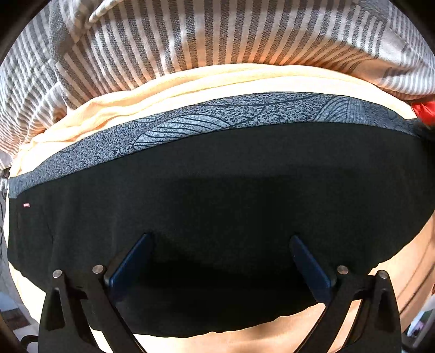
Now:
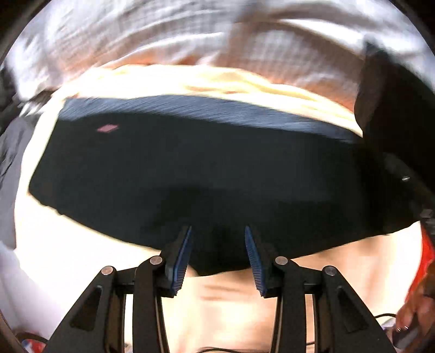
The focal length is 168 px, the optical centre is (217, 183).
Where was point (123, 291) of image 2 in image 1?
on the gripper
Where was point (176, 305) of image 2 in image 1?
out of view
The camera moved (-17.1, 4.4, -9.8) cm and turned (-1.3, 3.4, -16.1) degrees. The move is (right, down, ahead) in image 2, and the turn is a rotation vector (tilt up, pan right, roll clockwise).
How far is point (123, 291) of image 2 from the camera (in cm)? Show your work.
Match in image 1: it moves with the camera, so can't triangulate
Estimated depth ≈ 6.0 cm
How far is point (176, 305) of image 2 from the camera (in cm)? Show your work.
Match in image 1: out of view, so can't triangulate
Estimated depth ≈ 17.1 cm
